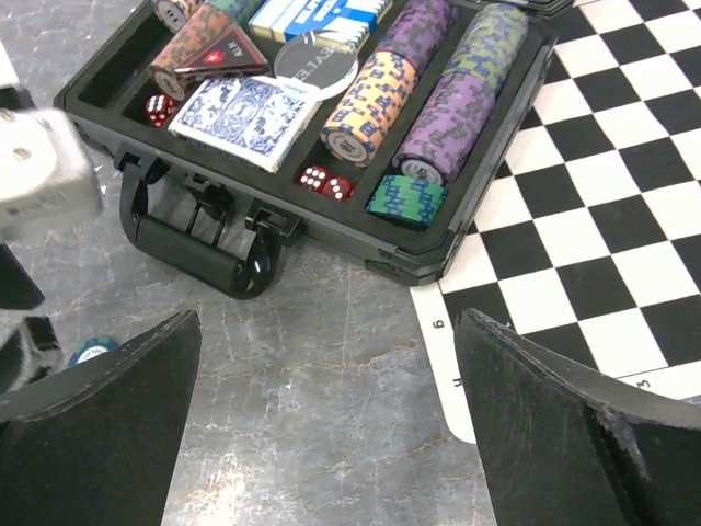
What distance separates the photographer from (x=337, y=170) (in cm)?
32.2

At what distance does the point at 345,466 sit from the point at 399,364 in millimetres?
68

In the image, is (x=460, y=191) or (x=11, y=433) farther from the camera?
(x=460, y=191)

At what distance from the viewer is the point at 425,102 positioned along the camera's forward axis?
31.4 centimetres

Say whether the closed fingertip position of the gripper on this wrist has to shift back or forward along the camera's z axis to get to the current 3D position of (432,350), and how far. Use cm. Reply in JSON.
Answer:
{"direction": "forward", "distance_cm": 14.7}

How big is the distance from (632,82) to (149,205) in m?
0.384

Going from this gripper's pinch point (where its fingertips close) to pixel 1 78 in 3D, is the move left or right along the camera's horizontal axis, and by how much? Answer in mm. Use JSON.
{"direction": "left", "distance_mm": 118}

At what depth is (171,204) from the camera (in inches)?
14.59

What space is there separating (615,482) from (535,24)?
13.19 inches

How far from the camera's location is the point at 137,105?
356mm

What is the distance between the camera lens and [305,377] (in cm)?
30.0

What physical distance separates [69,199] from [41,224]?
0.58 inches

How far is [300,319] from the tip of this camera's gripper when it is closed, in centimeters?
17.1

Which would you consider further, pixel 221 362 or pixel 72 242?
pixel 72 242

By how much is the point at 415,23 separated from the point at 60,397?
32.1cm

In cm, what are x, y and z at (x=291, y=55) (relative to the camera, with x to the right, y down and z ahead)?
(-4.1, -14.4, 32.5)

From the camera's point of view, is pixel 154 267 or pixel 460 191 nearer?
pixel 460 191

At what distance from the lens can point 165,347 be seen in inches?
4.51

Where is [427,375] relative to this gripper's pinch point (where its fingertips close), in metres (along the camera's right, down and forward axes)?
(0.055, 0.051, 0.142)

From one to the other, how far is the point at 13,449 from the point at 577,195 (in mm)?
342

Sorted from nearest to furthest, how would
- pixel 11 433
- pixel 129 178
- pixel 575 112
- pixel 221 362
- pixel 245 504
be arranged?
pixel 11 433 → pixel 245 504 → pixel 221 362 → pixel 129 178 → pixel 575 112

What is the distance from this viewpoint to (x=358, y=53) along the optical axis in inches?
13.29

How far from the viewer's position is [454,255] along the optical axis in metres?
0.296

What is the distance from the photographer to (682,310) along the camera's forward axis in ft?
0.947

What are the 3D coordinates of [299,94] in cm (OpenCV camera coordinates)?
(-3.5, -11.4, 32.0)

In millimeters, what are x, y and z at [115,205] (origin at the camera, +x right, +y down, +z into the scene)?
(-192, -47, 378)

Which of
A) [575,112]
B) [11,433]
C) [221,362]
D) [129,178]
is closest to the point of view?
[11,433]
